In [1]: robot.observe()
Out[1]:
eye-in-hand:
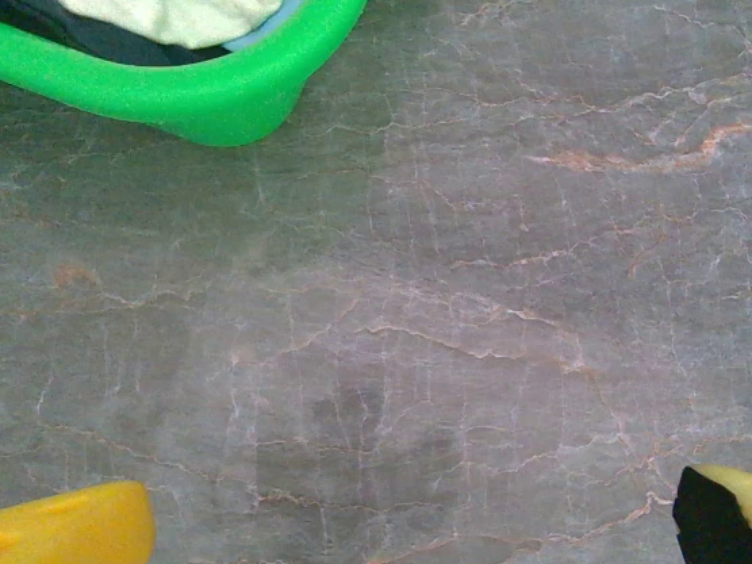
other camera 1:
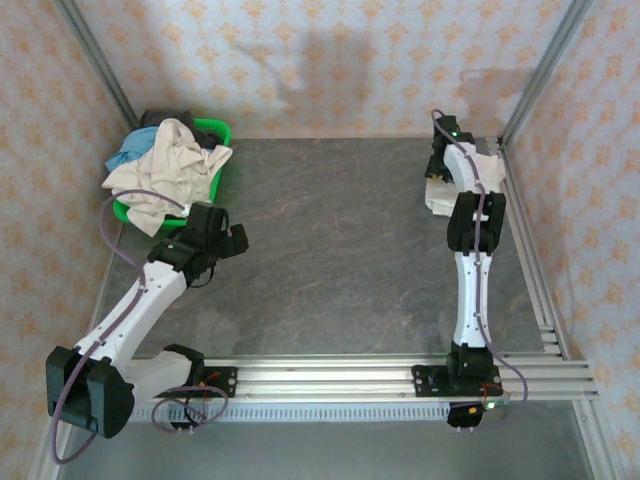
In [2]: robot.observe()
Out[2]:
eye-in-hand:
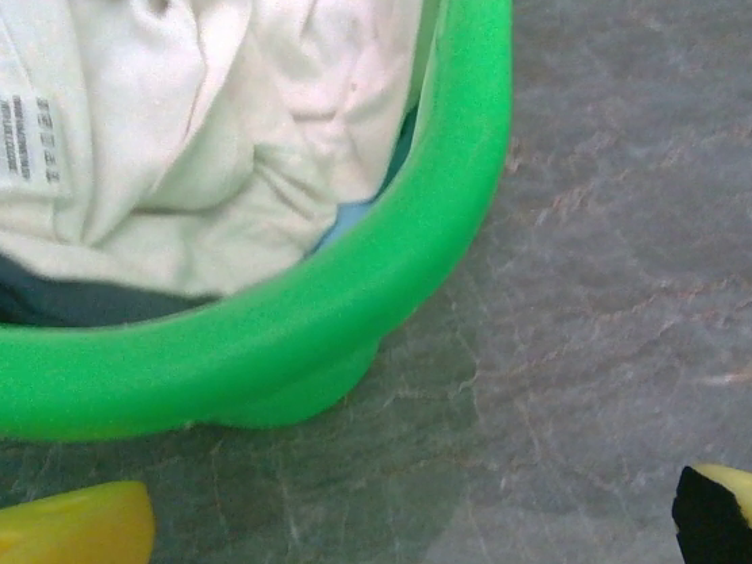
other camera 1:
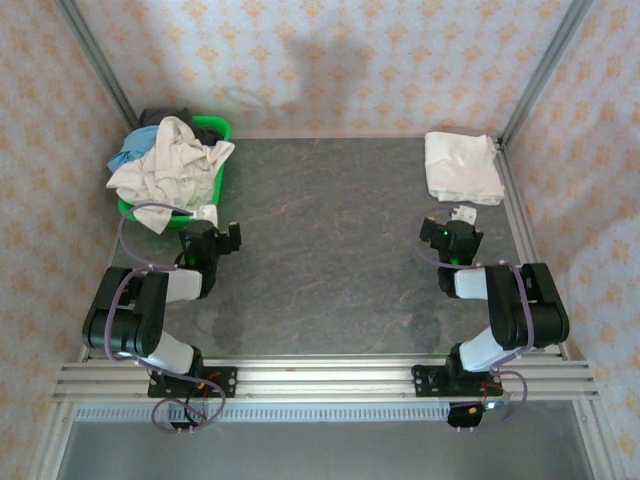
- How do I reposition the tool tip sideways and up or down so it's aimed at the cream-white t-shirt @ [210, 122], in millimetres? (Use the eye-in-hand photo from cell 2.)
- 65 millimetres left, 49 millimetres up
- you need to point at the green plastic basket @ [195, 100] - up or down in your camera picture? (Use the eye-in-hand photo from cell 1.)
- Up
